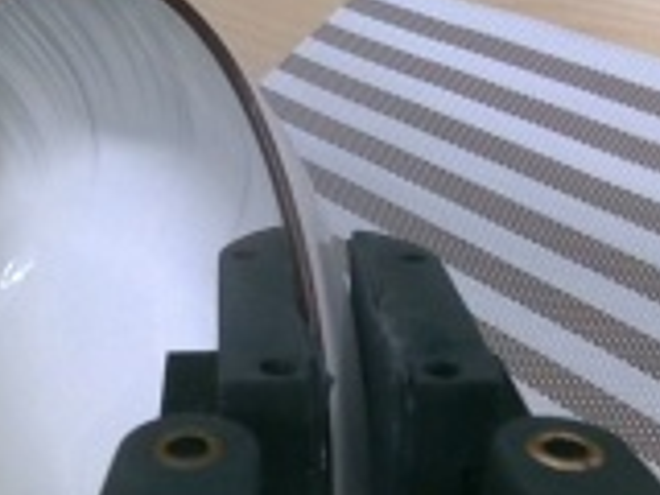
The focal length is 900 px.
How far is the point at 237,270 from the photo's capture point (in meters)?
0.10

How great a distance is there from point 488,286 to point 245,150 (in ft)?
0.60

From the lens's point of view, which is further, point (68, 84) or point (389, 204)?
point (389, 204)

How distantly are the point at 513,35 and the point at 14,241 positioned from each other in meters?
0.26

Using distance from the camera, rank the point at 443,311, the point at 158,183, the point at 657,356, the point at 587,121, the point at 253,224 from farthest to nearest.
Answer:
the point at 587,121
the point at 657,356
the point at 158,183
the point at 253,224
the point at 443,311

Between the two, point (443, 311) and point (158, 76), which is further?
point (158, 76)

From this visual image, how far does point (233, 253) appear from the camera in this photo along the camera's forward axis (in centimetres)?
10.2

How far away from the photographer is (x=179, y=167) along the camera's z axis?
0.492ft

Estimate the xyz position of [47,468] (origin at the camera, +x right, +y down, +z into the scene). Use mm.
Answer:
(-55, 43, 170)

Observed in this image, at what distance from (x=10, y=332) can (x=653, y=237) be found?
0.21m

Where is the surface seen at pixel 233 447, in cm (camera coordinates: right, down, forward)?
(-0.8, 1.6, 6.9)

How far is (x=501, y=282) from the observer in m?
0.30

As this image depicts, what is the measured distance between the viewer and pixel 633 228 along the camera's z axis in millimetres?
301

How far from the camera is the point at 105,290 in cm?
16.5

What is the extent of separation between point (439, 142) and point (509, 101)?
0.03 metres

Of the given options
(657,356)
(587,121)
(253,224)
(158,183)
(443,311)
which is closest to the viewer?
(443,311)

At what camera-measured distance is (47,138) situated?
0.17 m

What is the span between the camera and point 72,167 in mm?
167

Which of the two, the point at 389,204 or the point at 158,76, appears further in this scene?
the point at 389,204

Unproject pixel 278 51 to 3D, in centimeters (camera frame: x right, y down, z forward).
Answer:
(-2.5, -9.0, 41.1)

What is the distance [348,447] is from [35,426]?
0.352 ft

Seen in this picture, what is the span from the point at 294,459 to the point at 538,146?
0.27 metres

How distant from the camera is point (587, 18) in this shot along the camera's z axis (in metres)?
0.37
